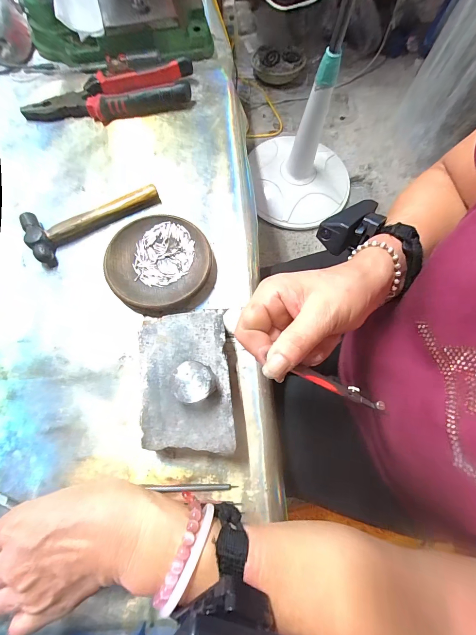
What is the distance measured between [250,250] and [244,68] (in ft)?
3.925

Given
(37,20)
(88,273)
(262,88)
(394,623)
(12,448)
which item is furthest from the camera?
(262,88)

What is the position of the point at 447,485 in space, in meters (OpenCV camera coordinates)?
(0.150, 0.120, 0.211)

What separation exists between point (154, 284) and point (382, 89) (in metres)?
1.336

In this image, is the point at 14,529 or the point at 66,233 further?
the point at 66,233

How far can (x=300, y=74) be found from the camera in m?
1.139

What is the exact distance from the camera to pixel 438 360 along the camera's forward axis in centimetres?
24.1

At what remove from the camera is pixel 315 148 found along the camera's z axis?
3.301 feet

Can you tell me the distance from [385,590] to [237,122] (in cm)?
50.2

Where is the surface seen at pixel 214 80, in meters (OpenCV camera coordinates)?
(-0.034, -0.346, 0.430)

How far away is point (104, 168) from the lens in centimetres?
37.5

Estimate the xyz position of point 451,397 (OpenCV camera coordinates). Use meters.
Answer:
(0.167, 0.062, 0.230)

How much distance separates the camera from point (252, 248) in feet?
1.151

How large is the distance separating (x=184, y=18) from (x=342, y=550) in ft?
2.138

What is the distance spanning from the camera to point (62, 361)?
0.981 feet

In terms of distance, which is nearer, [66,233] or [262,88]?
[66,233]

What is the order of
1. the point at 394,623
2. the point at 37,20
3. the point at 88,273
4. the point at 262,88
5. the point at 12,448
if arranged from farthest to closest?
the point at 262,88
the point at 37,20
the point at 88,273
the point at 12,448
the point at 394,623

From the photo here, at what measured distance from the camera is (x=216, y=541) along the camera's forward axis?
0.191m

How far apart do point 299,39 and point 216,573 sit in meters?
1.699

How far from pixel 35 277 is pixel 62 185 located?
0.418 feet

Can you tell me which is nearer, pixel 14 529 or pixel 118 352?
pixel 14 529

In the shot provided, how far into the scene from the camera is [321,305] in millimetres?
199

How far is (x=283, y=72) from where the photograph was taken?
1.109m
